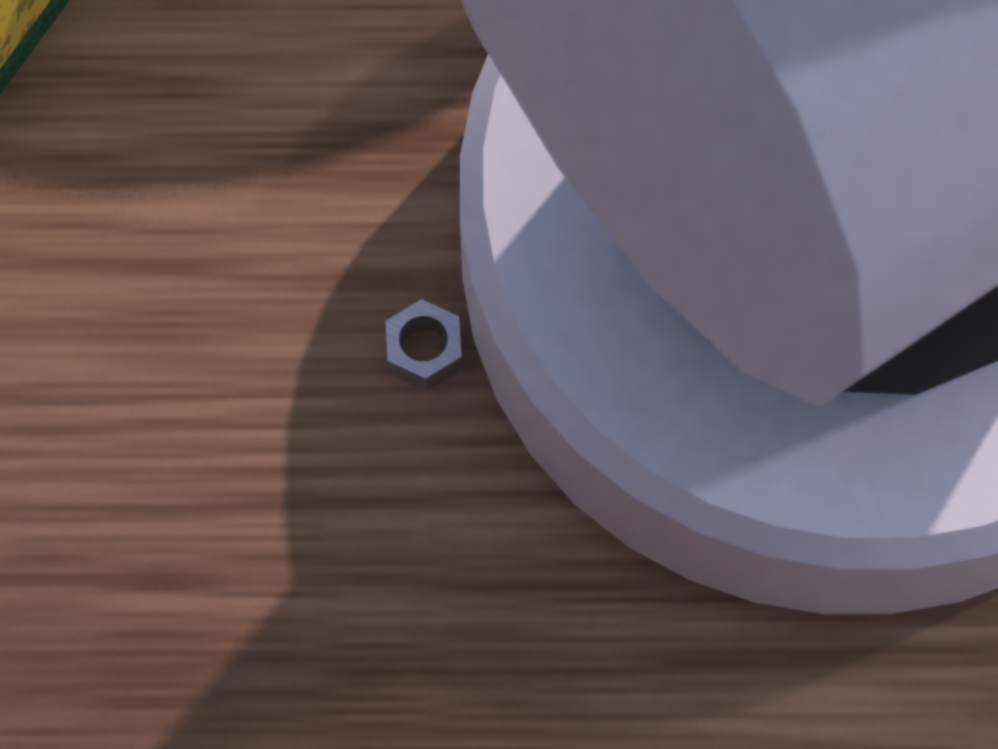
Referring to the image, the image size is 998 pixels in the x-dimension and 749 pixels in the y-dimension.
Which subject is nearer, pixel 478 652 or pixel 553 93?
pixel 553 93

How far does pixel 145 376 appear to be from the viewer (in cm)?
47.2

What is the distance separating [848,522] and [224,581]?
0.108 meters

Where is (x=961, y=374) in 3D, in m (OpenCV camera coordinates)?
(0.075, 0.000, 0.433)

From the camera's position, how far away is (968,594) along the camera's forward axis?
0.450 metres

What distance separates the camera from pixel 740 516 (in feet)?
1.399

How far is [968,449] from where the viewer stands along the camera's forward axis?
430mm

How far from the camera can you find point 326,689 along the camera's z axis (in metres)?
0.452

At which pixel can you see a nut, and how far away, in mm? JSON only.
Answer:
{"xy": [414, 323], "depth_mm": 471}

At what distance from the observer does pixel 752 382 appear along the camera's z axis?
0.434 metres

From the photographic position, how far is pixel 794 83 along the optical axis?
0.292 metres

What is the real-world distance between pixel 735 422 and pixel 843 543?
2.6cm

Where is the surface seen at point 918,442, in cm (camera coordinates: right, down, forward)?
(6.7, 1.1, 43.0)

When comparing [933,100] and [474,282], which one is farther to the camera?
[474,282]

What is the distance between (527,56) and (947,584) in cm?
12.6

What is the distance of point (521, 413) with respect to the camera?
45.1 centimetres

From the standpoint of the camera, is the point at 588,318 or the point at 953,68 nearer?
the point at 953,68

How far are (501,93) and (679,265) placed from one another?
9.7 cm
